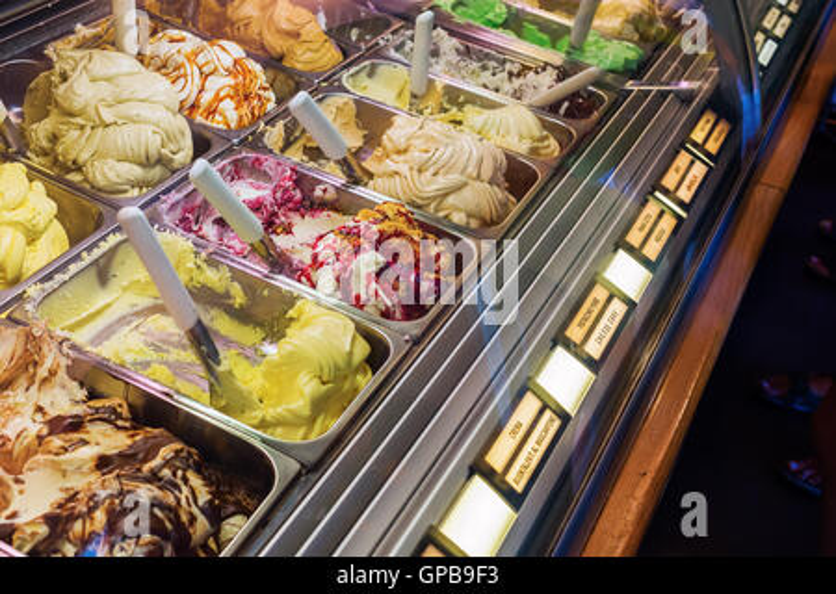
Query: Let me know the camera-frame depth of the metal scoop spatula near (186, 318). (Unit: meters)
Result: Around 0.860 m.
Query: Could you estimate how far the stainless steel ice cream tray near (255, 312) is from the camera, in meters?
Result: Around 1.046 m.
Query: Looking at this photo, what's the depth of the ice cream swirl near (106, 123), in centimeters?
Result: Around 107.4 cm.
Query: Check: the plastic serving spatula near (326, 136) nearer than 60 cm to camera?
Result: No.
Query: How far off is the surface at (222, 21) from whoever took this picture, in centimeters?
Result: Around 134.3 cm.
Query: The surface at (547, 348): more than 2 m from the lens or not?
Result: No.
